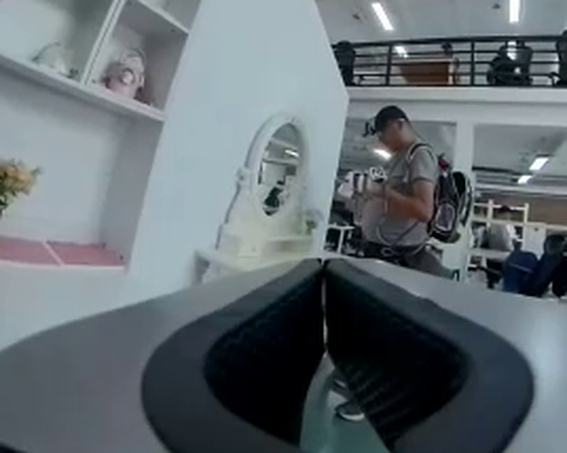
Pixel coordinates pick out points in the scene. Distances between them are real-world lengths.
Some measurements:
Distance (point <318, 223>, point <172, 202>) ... 1.13 metres.
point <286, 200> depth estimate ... 2.04 metres.
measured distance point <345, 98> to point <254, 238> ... 1.64 metres.
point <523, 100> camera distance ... 3.10 metres.
